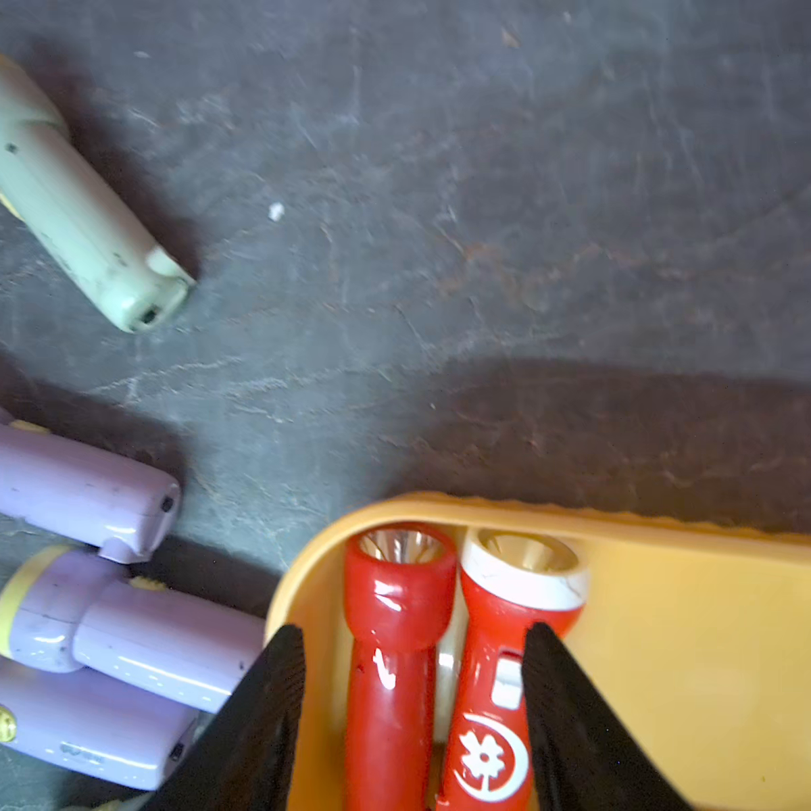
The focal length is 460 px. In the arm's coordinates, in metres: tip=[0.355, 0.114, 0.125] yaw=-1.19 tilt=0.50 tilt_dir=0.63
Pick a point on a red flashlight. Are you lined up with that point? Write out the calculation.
Red flashlight: at (398, 567)
Going straight down, the gripper lands at: (435, 548)
Gap right in the image ~ -0.013 m
Gap up in the image ~ -0.006 m
Image right, in the arm's axes = (cos(yaw), sin(yaw)) = (cos(-1.19), sin(-1.19)) = (0.372, -0.928)
Image up, in the arm's axes = (-sin(yaw), cos(yaw)) = (0.928, 0.372)
Move = gap right * image right + gap up * image up = -0.013 * (0.372, -0.928) + (-0.006) * (0.928, 0.372) = (-0.010, 0.010) m
Target = tip + move = (0.355, 0.114) + (-0.010, 0.010) = (0.345, 0.124) m
Distance to move = sqrt((-0.010)**2 + 0.010**2) = 0.014 m
Lined up (within 0.02 m)? 0.014 < 0.02, so yes
